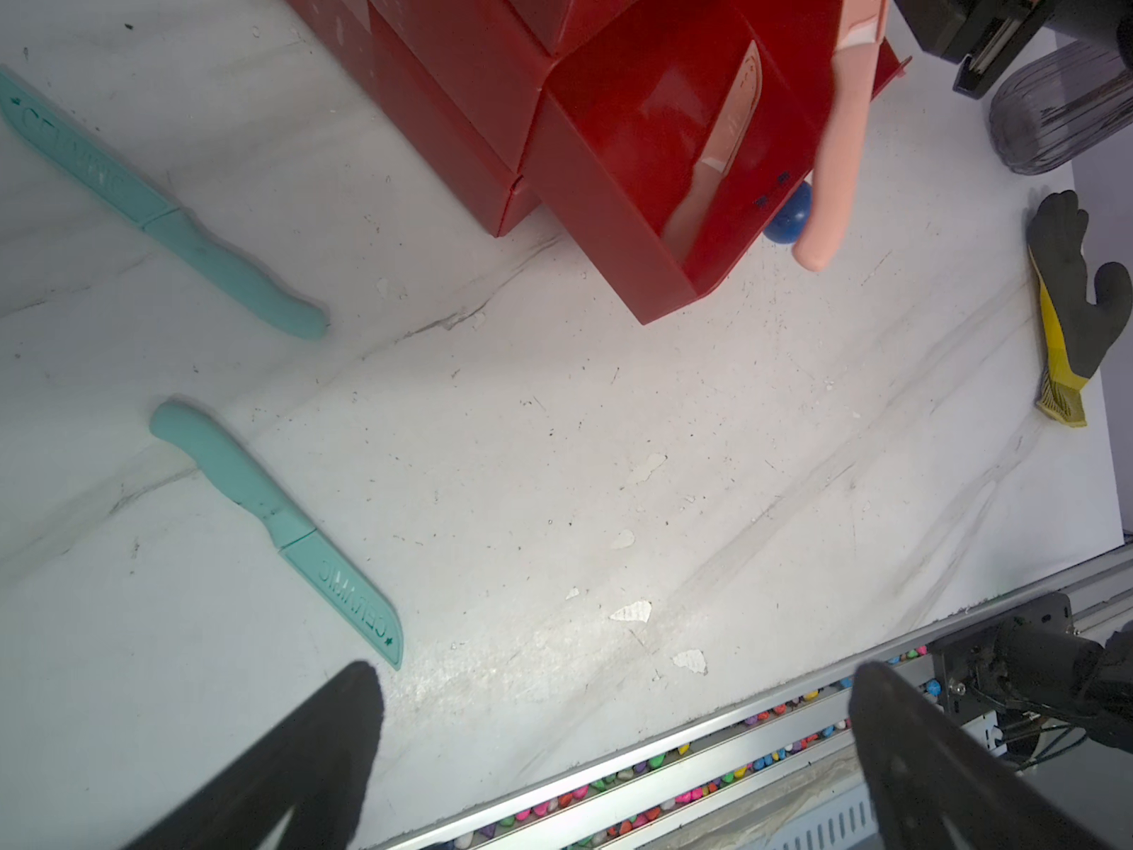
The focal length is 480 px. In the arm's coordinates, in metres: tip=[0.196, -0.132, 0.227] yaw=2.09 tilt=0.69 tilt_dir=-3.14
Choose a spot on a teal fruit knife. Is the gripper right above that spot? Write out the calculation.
Teal fruit knife: at (182, 426)
Where the gripper would land: (492, 549)
Error right in the image ≈ -0.151 m
Error up in the image ≈ 0.063 m
Image right, in the arm's axes = (cos(yaw), sin(yaw)) = (cos(2.09), sin(2.09)) = (-0.496, 0.868)
Image up, in the arm's axes = (-sin(yaw), cos(yaw)) = (-0.868, -0.496)
Move = error right * image right + error up * image up = -0.151 * (-0.496, 0.868) + 0.063 * (-0.868, -0.496) = (0.020, -0.162) m
Target = tip + move = (0.196, -0.132) + (0.020, -0.162) = (0.216, -0.294) m
Distance to move = sqrt(0.020^2 + (-0.162)^2) = 0.163 m
Lined up (within 0.02 m)? 0.163 >= 0.02, so no
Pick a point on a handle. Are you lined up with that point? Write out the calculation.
Handle: at (229, 270)
Where the gripper would land: (492, 549)
Error right in the image ≈ -0.137 m
Error up in the image ≈ 0.141 m
Image right, in the arm's axes = (cos(yaw), sin(yaw)) = (cos(2.09), sin(2.09)) = (-0.496, 0.868)
Image up, in the arm's axes = (-sin(yaw), cos(yaw)) = (-0.868, -0.496)
Move = error right * image right + error up * image up = -0.137 * (-0.496, 0.868) + 0.141 * (-0.868, -0.496) = (-0.054, -0.189) m
Target = tip + move = (0.196, -0.132) + (-0.054, -0.189) = (0.142, -0.321) m
Distance to move = sqrt((-0.054)^2 + (-0.189)^2) = 0.197 m
Lined up (within 0.02 m)? 0.197 >= 0.02, so no
